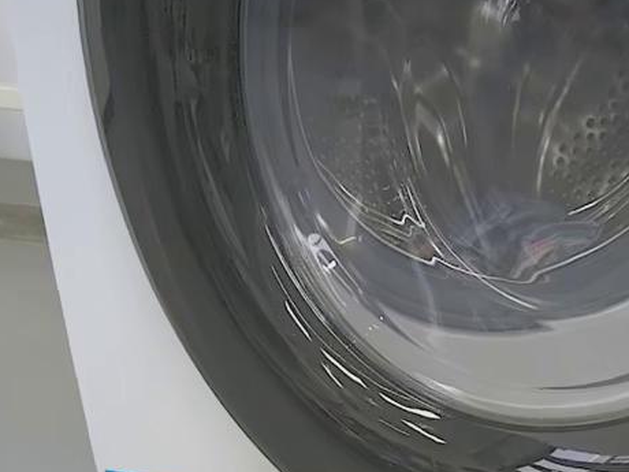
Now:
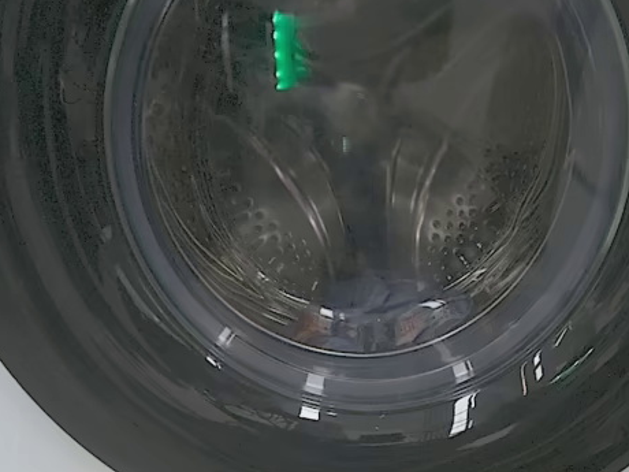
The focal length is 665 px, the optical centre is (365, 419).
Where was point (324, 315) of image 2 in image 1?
[437, 238]
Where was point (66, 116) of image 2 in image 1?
[218, 22]
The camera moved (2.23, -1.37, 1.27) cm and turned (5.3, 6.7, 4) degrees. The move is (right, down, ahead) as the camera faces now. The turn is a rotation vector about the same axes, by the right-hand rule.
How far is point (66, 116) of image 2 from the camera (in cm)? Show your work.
Match in image 1: (218, 22)
Lens distortion: too large to triangulate
Depth ~ 33.7 cm
